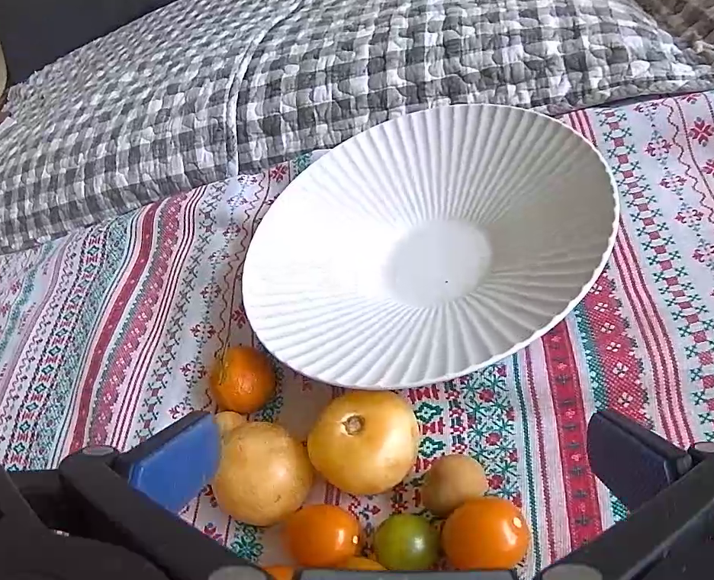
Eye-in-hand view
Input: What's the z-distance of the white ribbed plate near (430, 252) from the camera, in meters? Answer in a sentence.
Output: The white ribbed plate near (430, 252) is at a depth of 0.338 meters.
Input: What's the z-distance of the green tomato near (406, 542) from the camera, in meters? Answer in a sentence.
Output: The green tomato near (406, 542) is at a depth of 0.215 meters.
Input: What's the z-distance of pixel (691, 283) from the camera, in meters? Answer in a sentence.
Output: Pixel (691, 283) is at a depth of 0.257 meters.
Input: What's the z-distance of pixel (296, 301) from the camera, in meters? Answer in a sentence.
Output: Pixel (296, 301) is at a depth of 0.321 meters.
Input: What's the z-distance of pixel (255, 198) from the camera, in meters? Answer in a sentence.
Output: Pixel (255, 198) is at a depth of 0.434 meters.
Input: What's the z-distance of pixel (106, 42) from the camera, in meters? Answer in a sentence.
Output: Pixel (106, 42) is at a depth of 0.855 meters.
